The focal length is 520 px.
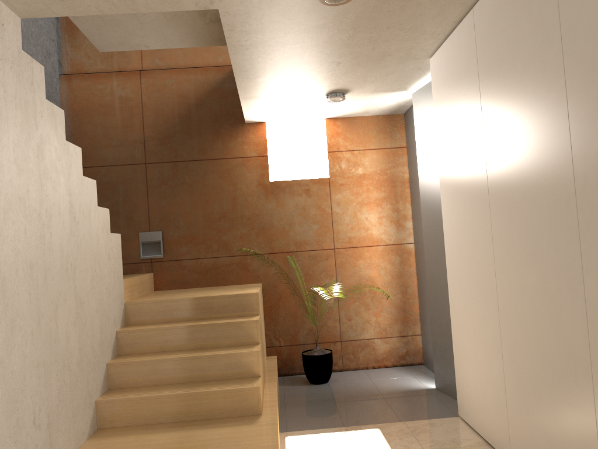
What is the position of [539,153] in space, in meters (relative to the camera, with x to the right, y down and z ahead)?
(1.05, -0.31, 2.25)

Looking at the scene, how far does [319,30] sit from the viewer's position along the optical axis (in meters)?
3.04

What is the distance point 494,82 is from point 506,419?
1.78m

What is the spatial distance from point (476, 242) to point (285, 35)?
5.44 feet

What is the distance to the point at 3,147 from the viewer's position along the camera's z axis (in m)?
2.37

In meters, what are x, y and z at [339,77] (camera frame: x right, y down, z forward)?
(0.30, -1.12, 3.94)

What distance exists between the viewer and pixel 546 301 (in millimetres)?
2282

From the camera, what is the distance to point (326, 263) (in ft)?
16.9

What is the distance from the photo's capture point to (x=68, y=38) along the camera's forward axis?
17.1ft

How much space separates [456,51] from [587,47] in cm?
133

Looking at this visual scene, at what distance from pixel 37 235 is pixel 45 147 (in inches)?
20.0

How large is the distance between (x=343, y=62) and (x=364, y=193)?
182cm

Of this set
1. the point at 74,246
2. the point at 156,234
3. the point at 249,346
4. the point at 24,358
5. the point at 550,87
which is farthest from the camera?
the point at 156,234

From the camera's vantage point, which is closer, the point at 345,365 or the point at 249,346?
the point at 249,346

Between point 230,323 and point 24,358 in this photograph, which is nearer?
point 24,358

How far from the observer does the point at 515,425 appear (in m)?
2.67

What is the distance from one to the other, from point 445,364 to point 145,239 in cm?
299

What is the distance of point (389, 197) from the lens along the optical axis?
5.21 m

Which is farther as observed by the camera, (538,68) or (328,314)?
(328,314)

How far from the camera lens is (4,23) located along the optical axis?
97.0 inches

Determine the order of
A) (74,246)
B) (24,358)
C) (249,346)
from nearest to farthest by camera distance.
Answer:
(24,358), (74,246), (249,346)

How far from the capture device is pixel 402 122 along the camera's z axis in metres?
5.25

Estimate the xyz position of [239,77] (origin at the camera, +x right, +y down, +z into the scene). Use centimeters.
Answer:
(-43, -107, 378)
